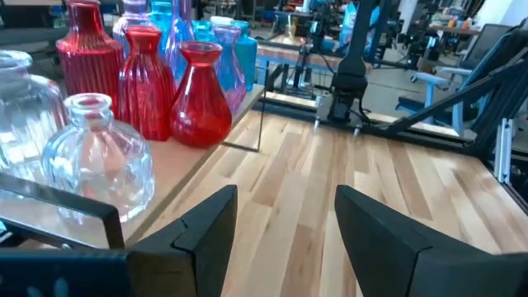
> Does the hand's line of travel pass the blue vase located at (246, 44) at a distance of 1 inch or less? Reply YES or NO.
NO.
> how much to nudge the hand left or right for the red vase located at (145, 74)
13.1 centimetres to the left to line up with the red vase located at (145, 74).
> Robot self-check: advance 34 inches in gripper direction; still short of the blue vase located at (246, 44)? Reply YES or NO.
NO.
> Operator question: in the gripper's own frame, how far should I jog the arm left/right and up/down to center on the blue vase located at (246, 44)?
Aligning the claw with the blue vase located at (246, 44) in the end effector's frame takes 4.3 centimetres to the left and 7.0 centimetres up.
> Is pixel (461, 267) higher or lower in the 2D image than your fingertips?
In the 2D image, pixel (461, 267) appears lower than the fingertips.
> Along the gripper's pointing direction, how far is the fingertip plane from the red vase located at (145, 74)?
17.9 centimetres forward.
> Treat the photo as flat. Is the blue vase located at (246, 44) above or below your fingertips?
The blue vase located at (246, 44) appears above the fingertips in the photo.
